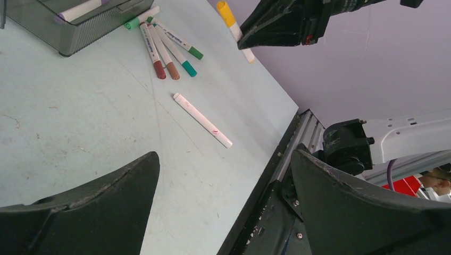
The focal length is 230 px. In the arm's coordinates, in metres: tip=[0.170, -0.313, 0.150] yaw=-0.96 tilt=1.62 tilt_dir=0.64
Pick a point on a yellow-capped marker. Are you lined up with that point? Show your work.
Yellow-capped marker: pixel (224, 10)
Going straight down, the gripper lands at: (137, 221)
Error right in the image ≈ -0.015 m (as if seen from straight overhead; perspective puts the point's pixel right of the landing spot)
Error up in the image ≈ 0.176 m
Image right, in the arm's axes = (cos(yaw), sin(yaw)) = (cos(-0.96), sin(-0.96)) = (0.574, -0.819)
Image up, in the arm's axes = (-sin(yaw), cos(yaw)) = (0.819, 0.574)
Move = error right × image right + error up × image up = -0.015 × (0.574, -0.819) + 0.176 × (0.819, 0.574) = (0.136, 0.113) m
New position = tip + move = (0.170, -0.313) + (0.136, 0.113) = (0.306, -0.200) m
Distance to move = √(0.136² + 0.113²) = 0.177 m
Lined up (within 0.02 m)? 0.177 ≥ 0.02, so no
